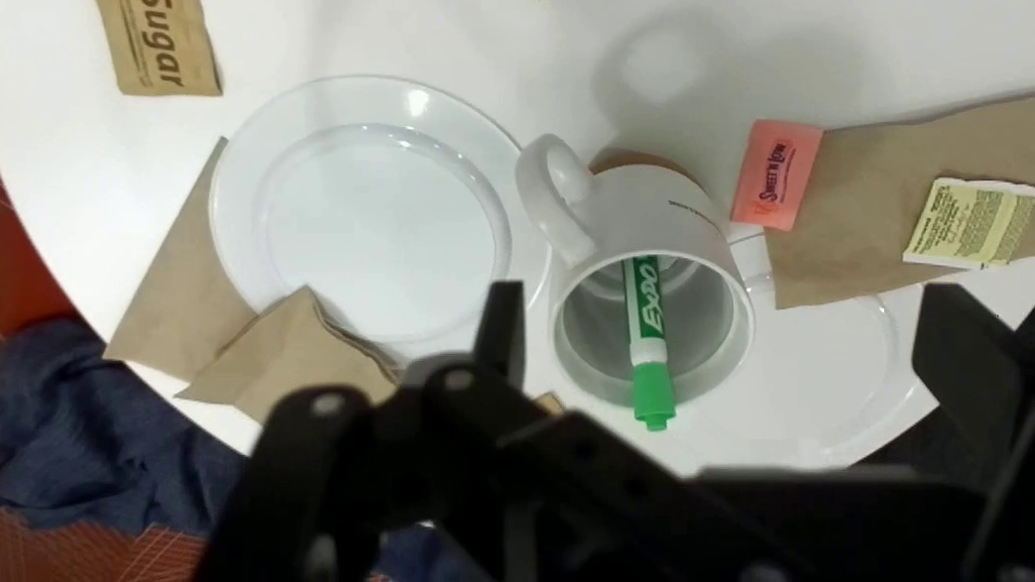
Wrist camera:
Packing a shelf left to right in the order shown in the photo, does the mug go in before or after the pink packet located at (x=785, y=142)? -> before
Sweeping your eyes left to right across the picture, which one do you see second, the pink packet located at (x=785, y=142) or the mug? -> the pink packet
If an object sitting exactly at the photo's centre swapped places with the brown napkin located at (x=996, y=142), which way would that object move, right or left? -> right
